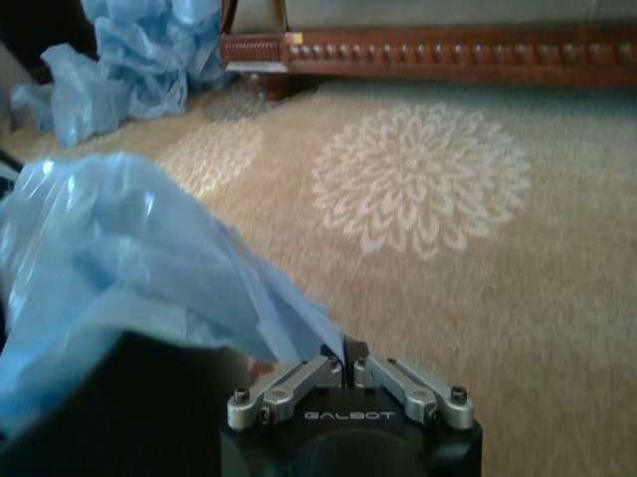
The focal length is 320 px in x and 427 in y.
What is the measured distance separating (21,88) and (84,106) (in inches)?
13.61

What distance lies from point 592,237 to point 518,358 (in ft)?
0.74

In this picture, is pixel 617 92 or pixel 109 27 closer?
pixel 617 92

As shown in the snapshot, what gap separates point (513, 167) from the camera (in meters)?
0.63

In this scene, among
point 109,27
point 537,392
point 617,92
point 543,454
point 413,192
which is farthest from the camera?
point 109,27

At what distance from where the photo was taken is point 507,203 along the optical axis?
57.4cm

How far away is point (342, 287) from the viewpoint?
1.725ft

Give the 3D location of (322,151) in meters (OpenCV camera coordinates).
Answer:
(0.003, -0.173, 0.799)

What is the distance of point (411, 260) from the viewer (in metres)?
0.53

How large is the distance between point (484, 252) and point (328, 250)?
0.26 meters

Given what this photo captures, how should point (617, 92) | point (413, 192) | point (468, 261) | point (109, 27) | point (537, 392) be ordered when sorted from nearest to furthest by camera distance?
point (537, 392) → point (468, 261) → point (413, 192) → point (617, 92) → point (109, 27)

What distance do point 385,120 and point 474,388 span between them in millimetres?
576

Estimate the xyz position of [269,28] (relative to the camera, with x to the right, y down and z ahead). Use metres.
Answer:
(-0.148, -0.457, 0.908)

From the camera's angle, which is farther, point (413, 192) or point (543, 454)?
point (413, 192)

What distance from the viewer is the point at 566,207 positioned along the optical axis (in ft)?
1.77

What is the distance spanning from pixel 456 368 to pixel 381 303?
12.5cm

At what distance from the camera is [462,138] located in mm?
722

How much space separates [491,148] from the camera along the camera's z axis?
2.222 feet

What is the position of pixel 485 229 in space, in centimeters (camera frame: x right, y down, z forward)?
(27.6, -2.0, 54.7)

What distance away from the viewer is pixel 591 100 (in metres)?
0.71

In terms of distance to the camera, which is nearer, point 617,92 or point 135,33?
point 617,92

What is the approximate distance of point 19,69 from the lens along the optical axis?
1355 mm

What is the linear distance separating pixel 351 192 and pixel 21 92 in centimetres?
134.7
